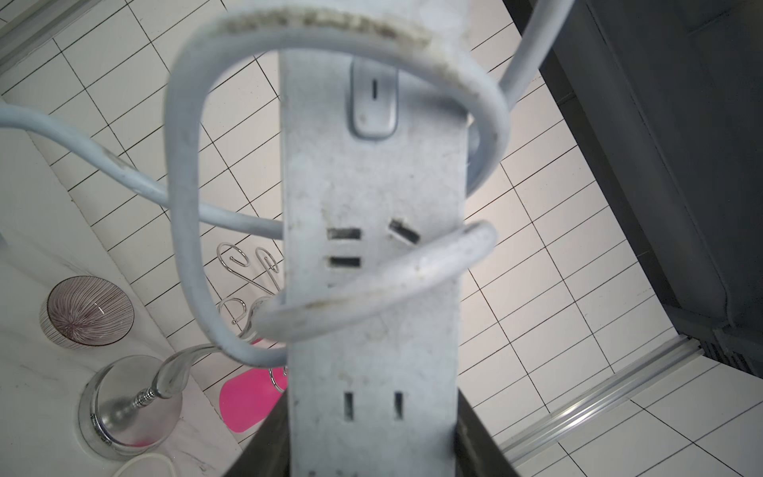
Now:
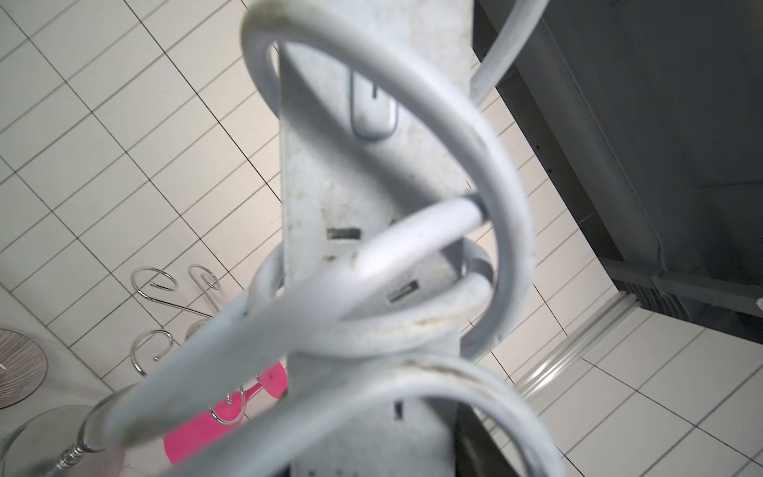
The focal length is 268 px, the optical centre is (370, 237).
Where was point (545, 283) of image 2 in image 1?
[594, 314]
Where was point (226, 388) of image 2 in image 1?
moved
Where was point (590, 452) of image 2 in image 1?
out of view
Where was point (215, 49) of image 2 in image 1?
hidden
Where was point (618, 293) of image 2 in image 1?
[677, 337]
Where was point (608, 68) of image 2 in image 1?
[680, 97]
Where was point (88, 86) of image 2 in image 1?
hidden
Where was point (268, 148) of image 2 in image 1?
hidden
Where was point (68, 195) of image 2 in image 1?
[162, 175]
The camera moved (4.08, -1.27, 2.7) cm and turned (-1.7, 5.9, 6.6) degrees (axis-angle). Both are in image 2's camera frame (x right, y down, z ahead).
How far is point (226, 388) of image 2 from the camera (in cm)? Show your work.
Match in image 1: it moved, so can't triangulate
Depth ≈ 6.4 cm
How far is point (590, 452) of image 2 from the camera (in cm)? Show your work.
Match in image 1: out of view, so can't triangulate
Depth ≈ 43.3 cm
